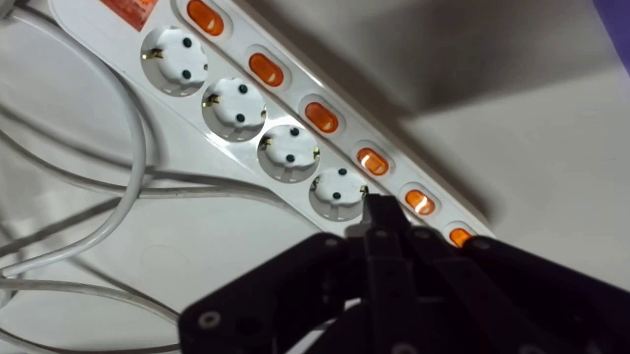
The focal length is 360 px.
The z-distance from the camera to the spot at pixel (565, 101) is 23.3 centimetres.
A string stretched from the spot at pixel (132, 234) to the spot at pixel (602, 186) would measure 36.6 centimetres.
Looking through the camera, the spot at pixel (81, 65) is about 24.9 centimetres away.
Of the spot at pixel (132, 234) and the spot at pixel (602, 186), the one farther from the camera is the spot at pixel (132, 234).
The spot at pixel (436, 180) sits 23.3 centimetres from the camera.
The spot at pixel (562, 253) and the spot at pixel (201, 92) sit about 29.1 centimetres from each other.
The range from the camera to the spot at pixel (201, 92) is 21.0 centimetres.
